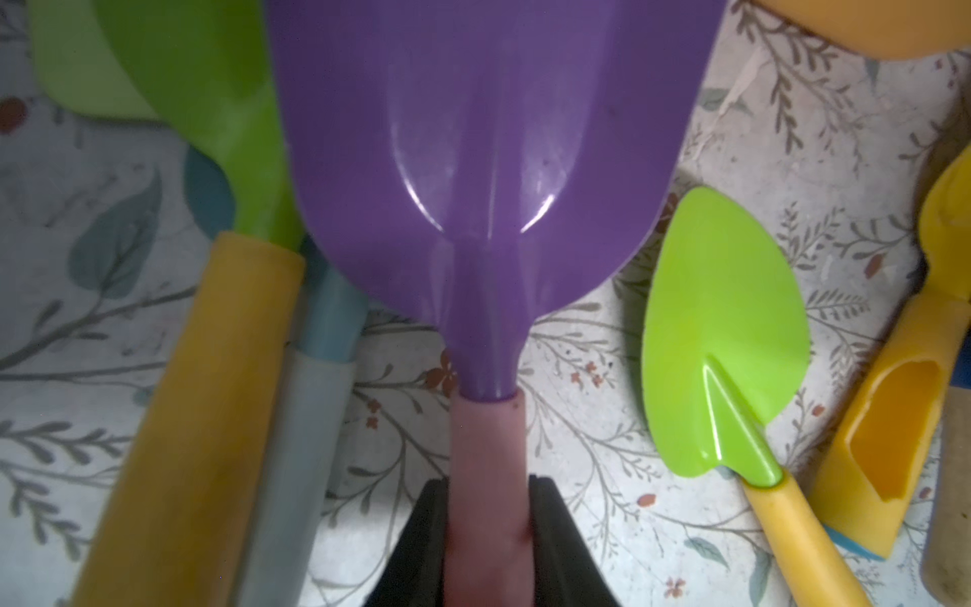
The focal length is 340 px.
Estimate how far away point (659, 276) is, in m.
0.101
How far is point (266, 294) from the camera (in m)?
0.070
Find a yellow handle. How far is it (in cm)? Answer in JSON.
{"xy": [821, 580], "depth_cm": 12.9}
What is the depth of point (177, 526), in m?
0.062
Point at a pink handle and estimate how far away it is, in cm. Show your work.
Location: (490, 576)
Edges: (448, 498), (528, 498)
Apparent span = 528 - 448 = 80 px
True span: about 1.8 cm
Distance = focal length * true span / apparent span = 340 * 1.8 / 80 = 7.7 cm
